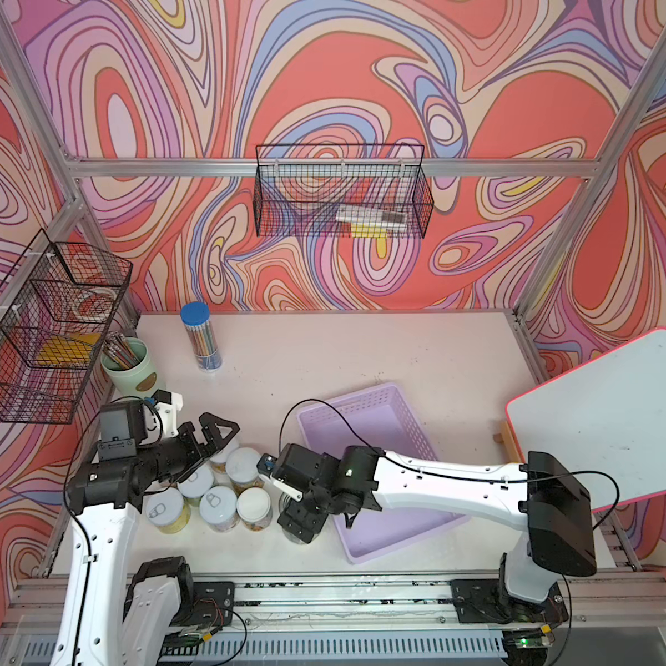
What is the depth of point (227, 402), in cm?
113.5
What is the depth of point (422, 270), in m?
1.16
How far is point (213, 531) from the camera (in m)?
0.83
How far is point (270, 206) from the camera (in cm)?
101.5
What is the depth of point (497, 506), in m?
0.45
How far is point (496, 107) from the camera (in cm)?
83.9
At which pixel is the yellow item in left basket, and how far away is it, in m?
(70, 350), 0.727 m
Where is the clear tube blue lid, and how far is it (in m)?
(196, 315), 0.950 m
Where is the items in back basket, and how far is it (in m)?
(366, 221), 0.922 m
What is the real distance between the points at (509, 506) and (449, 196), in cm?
77.9
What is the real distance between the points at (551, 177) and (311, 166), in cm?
56.6
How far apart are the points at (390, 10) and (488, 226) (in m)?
0.53
